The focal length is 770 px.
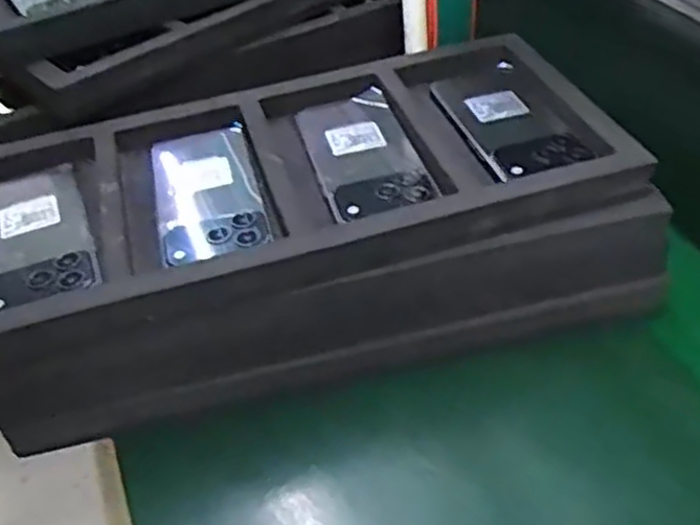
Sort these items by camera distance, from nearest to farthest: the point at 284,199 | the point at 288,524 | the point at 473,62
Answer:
1. the point at 288,524
2. the point at 284,199
3. the point at 473,62

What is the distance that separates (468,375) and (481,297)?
0.175 ft

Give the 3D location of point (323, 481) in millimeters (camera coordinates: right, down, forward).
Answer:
(-17, 142, 501)

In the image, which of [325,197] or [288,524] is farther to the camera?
[325,197]

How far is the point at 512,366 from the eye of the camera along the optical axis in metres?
0.514

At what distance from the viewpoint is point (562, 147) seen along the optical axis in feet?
1.808

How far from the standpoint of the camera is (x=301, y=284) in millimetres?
477

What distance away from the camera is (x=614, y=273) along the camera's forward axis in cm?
53.7

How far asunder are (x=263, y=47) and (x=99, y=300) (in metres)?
0.350

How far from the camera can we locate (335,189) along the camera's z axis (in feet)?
1.775

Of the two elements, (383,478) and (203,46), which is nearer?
(383,478)

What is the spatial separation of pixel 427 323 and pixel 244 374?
0.129m

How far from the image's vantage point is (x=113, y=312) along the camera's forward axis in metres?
0.469

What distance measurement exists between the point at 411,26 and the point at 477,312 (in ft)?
0.965

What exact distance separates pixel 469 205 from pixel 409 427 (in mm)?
151

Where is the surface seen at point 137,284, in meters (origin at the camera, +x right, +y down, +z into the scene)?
(-0.129, 0.014, 0.465)

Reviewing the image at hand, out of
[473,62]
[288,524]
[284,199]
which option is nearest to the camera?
[288,524]

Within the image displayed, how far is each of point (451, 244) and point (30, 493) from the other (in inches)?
48.52

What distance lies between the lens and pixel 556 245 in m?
0.512

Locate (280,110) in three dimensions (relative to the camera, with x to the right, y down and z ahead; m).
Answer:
(-0.058, -0.128, 0.644)

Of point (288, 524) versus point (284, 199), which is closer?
point (288, 524)

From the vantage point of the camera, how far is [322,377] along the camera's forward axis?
525 millimetres

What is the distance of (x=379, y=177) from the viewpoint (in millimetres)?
542
